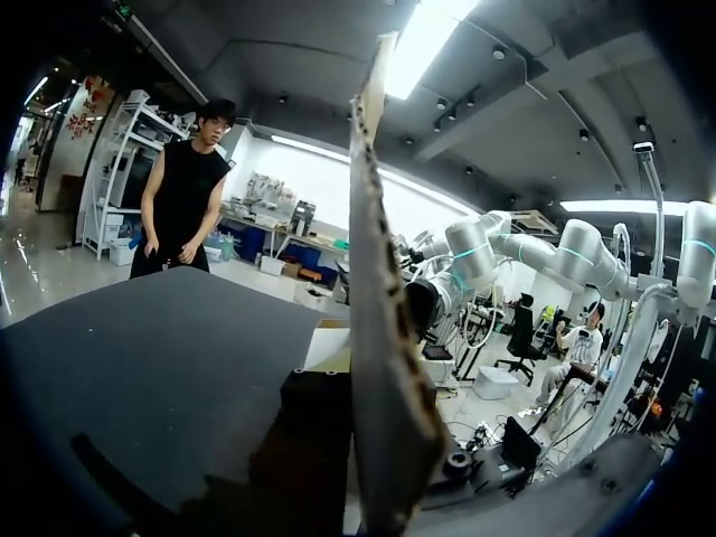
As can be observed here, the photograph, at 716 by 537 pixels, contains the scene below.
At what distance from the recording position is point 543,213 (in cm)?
388.2

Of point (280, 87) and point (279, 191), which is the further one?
point (279, 191)

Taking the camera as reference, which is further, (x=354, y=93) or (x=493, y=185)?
(x=493, y=185)

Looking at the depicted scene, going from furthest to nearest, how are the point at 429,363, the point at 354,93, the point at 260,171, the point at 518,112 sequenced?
the point at 260,171 > the point at 354,93 > the point at 518,112 > the point at 429,363

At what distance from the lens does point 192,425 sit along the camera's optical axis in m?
0.16

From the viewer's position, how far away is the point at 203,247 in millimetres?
1100

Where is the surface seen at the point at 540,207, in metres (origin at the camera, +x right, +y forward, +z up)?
(3.925, 3.922, 1.193)

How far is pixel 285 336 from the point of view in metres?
0.47

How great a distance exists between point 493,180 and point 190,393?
5.72 meters

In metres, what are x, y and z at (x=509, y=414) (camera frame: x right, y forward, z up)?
(1.367, 1.497, -1.391)

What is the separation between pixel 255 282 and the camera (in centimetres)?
314.9

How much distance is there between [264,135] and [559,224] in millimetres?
6729

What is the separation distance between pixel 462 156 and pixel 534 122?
6.648 ft

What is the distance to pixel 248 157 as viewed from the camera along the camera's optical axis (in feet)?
14.37

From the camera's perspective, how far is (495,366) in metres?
2.72

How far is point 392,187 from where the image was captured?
4.94m

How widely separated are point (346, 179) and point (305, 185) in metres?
0.85

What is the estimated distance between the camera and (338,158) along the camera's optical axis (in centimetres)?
461.9

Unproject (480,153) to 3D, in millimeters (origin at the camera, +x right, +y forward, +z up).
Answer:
(2256, 3674, 2036)

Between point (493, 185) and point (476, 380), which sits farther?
point (493, 185)

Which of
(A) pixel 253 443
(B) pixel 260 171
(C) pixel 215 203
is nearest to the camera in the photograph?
(A) pixel 253 443

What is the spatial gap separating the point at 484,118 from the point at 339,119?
9.768 ft

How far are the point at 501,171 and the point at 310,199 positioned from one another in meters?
4.00
